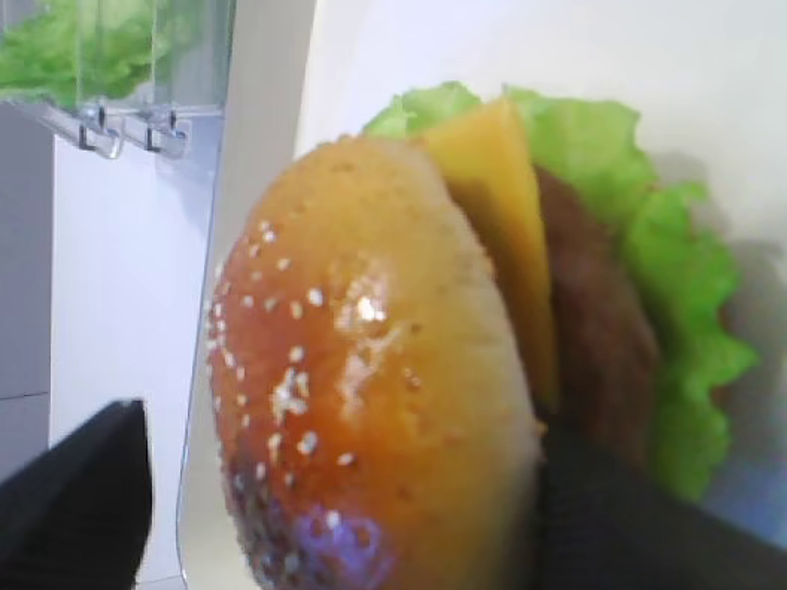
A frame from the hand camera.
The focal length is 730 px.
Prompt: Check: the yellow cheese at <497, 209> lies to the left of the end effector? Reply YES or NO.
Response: NO

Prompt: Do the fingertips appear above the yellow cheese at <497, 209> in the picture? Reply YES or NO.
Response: NO

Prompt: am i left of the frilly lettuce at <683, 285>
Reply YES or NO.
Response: YES

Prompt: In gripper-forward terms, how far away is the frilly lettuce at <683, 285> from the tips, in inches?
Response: around 0.5 in

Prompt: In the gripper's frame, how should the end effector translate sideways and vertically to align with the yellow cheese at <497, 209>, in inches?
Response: right by 1.1 in, up by 1.7 in

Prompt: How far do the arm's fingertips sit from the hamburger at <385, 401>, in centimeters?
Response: around 3.6 cm

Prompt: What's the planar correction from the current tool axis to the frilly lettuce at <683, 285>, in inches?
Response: right by 2.4 in, up by 1.1 in

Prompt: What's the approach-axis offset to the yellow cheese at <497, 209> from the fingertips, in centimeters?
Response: around 0.6 cm

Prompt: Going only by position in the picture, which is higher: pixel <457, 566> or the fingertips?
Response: the fingertips

